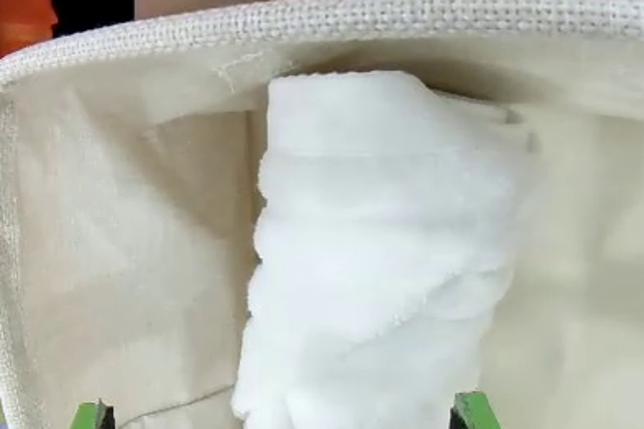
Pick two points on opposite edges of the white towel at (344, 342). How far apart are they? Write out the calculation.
True span: about 7.5 cm
Edge pixels: (243, 330), (478, 358)
Span in pixels = sqrt((478 - 243)^2 + (358 - 330)^2) = 237 px
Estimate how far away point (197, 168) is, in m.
0.216
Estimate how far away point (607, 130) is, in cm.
17.6
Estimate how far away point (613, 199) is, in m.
0.182
